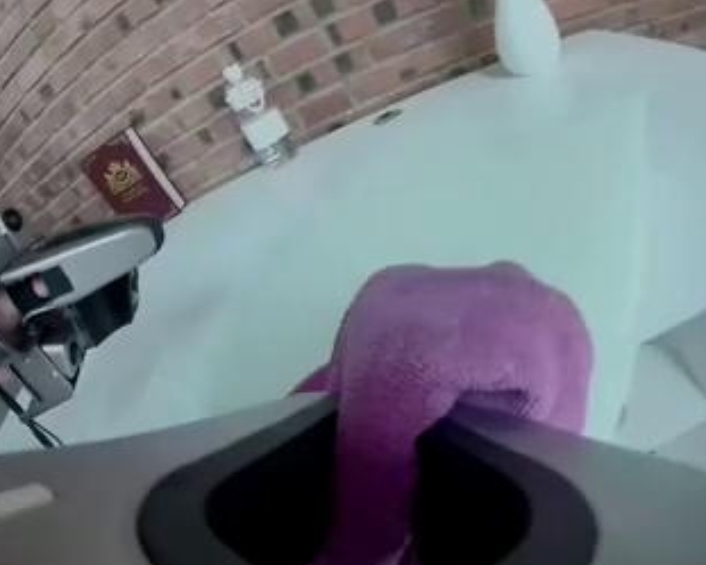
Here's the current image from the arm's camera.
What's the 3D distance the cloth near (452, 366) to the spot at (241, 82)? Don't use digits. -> six hundred thirty-seven millimetres
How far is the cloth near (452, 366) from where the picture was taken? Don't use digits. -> eighty-eight millimetres
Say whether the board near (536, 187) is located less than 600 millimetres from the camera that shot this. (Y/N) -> Y
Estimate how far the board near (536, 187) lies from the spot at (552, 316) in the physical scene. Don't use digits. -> two hundred thirty-five millimetres
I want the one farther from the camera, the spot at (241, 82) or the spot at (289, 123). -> the spot at (289, 123)
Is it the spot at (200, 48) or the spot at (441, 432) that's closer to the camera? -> the spot at (441, 432)
